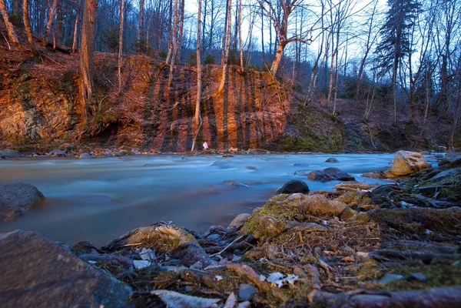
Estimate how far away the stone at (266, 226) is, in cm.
194.9
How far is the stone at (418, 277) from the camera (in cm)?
92.6
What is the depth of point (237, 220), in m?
2.718
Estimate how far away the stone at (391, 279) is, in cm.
97.9
